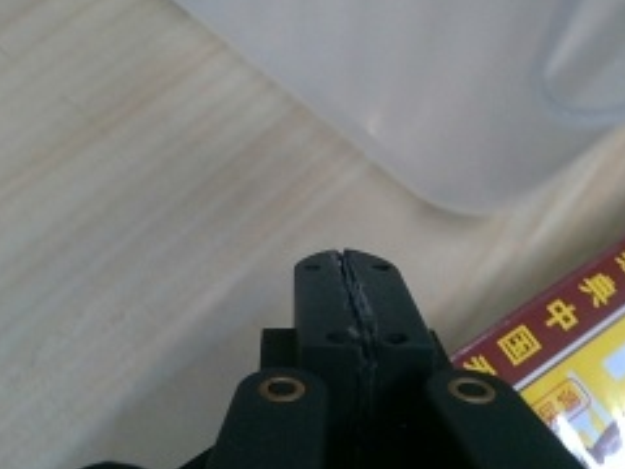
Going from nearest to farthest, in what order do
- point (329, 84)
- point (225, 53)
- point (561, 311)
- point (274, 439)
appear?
point (274, 439) < point (561, 311) < point (329, 84) < point (225, 53)

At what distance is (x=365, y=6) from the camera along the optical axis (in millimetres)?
104

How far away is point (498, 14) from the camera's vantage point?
83mm

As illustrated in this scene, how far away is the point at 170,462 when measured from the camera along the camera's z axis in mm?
112

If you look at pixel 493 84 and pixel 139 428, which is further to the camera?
pixel 139 428

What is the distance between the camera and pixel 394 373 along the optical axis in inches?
3.04

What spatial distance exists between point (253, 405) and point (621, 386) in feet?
0.24

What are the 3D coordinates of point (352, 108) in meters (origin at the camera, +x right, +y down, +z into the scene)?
(0.009, -0.029, 0.133)

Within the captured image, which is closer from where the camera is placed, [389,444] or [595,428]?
[389,444]

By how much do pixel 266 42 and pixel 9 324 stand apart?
0.291 ft

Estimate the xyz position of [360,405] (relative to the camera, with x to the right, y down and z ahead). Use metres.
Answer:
(0.007, 0.024, 0.078)

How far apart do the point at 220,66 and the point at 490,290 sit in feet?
0.30

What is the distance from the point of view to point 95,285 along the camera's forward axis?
4.97 inches

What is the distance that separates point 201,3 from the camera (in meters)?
0.15

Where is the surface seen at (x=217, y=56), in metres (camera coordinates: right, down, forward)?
(-0.026, -0.049, 0.158)

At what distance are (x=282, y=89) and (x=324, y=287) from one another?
3.06 inches

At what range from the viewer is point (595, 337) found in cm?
10.8

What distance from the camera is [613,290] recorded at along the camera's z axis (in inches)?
4.43

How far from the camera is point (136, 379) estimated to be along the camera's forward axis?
0.12 meters

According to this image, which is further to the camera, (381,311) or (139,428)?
(139,428)

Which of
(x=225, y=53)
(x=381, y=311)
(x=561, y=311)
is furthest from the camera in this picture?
(x=225, y=53)

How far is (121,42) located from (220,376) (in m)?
0.10

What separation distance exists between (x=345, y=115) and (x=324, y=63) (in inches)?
0.60
